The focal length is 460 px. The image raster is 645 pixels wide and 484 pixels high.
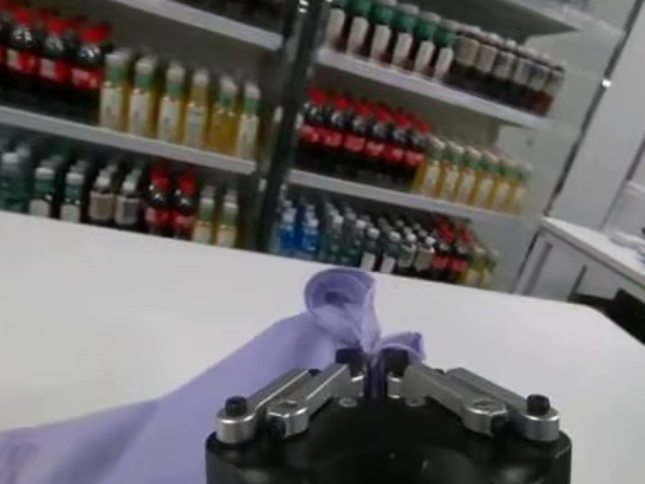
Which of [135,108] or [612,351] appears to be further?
[135,108]

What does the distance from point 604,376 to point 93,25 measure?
148.4 centimetres

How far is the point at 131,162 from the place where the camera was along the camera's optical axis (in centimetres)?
150.9

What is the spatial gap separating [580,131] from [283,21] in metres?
1.013

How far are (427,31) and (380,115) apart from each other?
0.932 feet

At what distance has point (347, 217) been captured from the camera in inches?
61.94

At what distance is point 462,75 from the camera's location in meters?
1.465

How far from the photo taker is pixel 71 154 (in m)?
1.452

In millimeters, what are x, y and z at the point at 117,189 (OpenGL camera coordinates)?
(-592, 152, -1348)

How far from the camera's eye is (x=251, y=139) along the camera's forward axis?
135.2 cm

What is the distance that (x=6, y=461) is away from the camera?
0.869 ft

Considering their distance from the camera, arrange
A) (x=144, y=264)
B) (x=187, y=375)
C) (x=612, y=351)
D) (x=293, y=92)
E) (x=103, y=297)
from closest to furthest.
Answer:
(x=187, y=375) → (x=103, y=297) → (x=144, y=264) → (x=612, y=351) → (x=293, y=92)

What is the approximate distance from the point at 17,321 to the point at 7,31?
109.0cm

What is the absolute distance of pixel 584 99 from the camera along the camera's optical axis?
1.465 metres

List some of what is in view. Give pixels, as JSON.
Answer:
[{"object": "purple fabric", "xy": [347, 305]}]

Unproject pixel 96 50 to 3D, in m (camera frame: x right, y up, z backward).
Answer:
(-0.583, 0.493, -1.206)

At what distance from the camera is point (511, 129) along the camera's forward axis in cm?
181.5

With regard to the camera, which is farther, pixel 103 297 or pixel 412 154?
pixel 412 154
